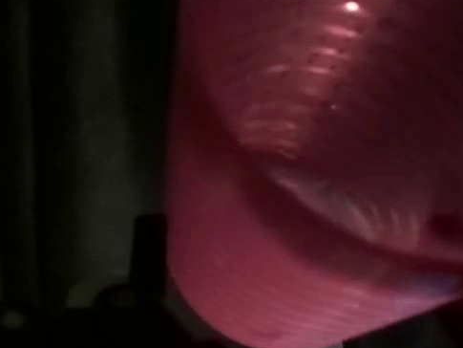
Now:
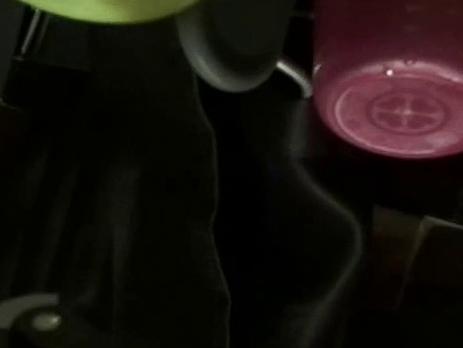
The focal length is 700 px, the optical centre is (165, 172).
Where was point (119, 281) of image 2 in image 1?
[120, 74]
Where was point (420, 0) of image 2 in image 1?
out of view
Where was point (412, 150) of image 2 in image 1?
out of view
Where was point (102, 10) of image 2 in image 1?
out of view
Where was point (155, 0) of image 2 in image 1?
out of view
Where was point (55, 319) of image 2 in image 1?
on the gripper
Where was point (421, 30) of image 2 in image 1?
out of view
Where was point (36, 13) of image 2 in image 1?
out of view
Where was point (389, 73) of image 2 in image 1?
out of view
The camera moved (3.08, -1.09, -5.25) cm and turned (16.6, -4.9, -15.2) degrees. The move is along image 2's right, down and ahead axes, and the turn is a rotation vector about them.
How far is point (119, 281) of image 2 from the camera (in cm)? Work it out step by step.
In image 1: (120, 74)
Lens distortion: small
Without the rotation = (120, 74) rotated by (-16.6, 4.9, 15.2) degrees = (180, 276)
Parallax in x = 180 − 119 = 61 px
Pixels from centre = 180 − 165 = 15 px
Depth = (focal length × move right − pixels from centre × move ahead) / parallax = (700 × 3.08 − 15 × (-5.25)) / 61 = (2156 − (-78.75)) / 61 = 2234.75 / 61 = 36.6 cm
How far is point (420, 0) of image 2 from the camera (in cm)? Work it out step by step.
In image 1: out of view, so can't triangulate
Estimated depth ≈ 19.3 cm
